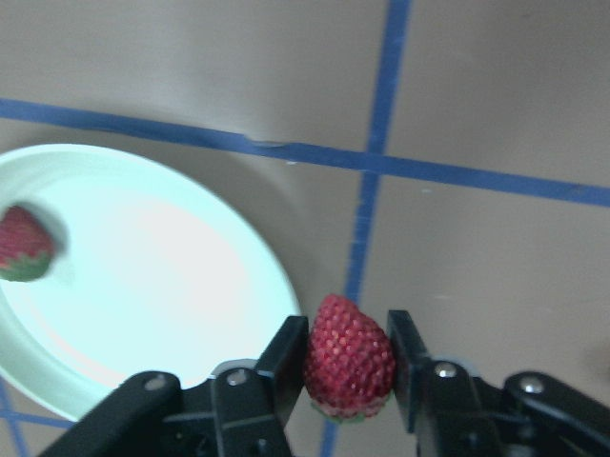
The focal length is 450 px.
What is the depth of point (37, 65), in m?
0.195
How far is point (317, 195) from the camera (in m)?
0.222
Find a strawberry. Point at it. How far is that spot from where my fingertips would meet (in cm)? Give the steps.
Where the fingertips would meet: pixel (344, 335), depth ≈ 15.9 cm
Strawberry: pixel (348, 357), depth ≈ 13.1 cm
Forward = object depth - fingertip depth = 13.1 - 15.9 = -2.8 cm
Right of the fingertips ≈ -0.1 cm
Down from the fingertips ≈ 0.0 cm
Total distance = √(forward² + right² + down²) = √((-2.8)² + (-0.1)² + 0.0²) = 2.8 cm
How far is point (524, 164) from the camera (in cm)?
21.3
